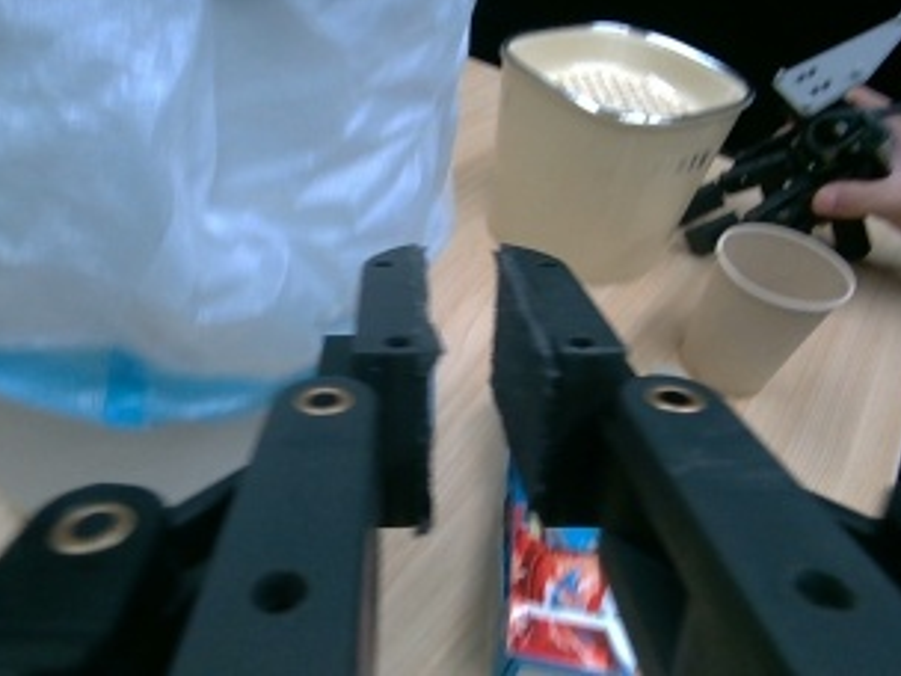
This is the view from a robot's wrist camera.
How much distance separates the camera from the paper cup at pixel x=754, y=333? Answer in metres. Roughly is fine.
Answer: 0.35 metres
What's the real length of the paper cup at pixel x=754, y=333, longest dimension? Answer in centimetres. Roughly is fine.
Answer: 10 centimetres
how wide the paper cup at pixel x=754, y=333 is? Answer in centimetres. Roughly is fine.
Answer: 6 centimetres
